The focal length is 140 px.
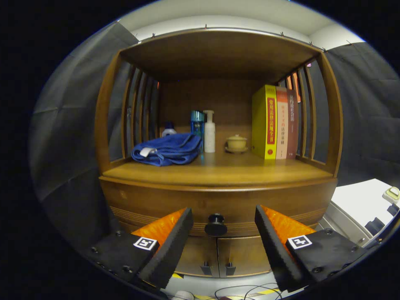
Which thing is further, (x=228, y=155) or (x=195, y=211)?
(x=228, y=155)

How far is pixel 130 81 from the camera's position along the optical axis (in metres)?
0.36

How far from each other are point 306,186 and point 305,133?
0.783 ft

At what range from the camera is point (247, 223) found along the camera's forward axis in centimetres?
21.9

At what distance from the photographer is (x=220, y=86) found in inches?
22.01

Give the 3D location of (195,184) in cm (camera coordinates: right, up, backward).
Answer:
(-0.9, -7.1, -23.8)

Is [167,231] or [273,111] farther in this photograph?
[273,111]

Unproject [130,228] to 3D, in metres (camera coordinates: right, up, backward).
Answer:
(-0.195, -0.223, -0.263)

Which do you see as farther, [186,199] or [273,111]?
[273,111]

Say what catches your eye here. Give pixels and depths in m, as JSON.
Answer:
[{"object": "teal bottle", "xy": [196, 121], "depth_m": 0.520}, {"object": "crumpled blue towel", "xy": [168, 149], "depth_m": 0.364}, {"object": "saucer", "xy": [237, 151], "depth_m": 0.506}, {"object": "slim white pump bottle", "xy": [209, 131], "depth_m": 0.541}, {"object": "wooden countertop", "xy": [221, 171], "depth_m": 0.294}, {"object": "small white-capped bottle", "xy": [169, 129], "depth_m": 0.570}]

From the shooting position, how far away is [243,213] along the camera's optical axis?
220 mm

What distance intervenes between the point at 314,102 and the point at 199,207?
1.450 feet

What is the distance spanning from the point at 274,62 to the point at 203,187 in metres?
0.51

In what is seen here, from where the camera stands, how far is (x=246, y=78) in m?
0.52

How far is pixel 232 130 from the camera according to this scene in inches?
22.77

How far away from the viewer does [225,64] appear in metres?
0.41

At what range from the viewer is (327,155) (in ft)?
0.73

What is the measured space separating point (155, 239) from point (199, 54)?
509mm
